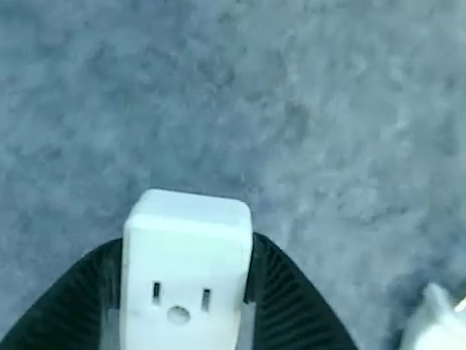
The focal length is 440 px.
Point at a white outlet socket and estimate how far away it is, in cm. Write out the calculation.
Position in the image: (186, 293)
Edge pixels: (120, 290), (240, 306)
Size in pixels = √((240 - 120)² + (306 - 290)²) = 121 px
Physical size ≈ 3.1 cm
Distance from the camera = focal length · physical size / size in pixels = 440 · 3.1 / 121 = 11.3 cm
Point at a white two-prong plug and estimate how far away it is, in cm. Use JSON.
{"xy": [443, 332], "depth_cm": 12.5}
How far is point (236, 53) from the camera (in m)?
0.123
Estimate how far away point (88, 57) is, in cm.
12.6
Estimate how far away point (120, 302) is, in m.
0.116
